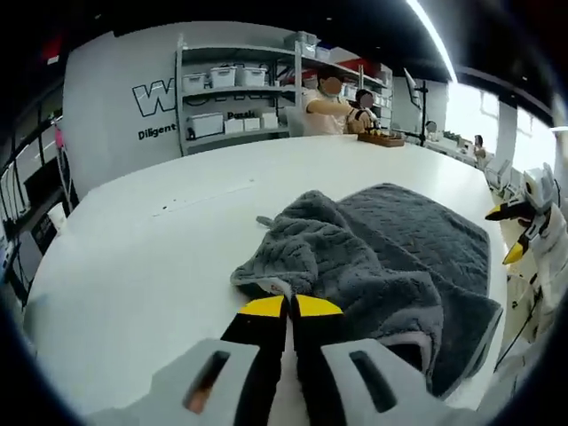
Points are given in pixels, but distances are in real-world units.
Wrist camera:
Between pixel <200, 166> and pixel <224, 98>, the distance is 223.6 cm.
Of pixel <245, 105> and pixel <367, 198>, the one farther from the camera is pixel <245, 105>.
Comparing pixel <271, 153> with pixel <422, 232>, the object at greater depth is pixel <271, 153>.
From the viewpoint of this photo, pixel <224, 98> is 222.4 cm away.
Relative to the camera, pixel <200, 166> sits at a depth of 62.5 cm.
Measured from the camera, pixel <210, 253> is 23.8 cm away.
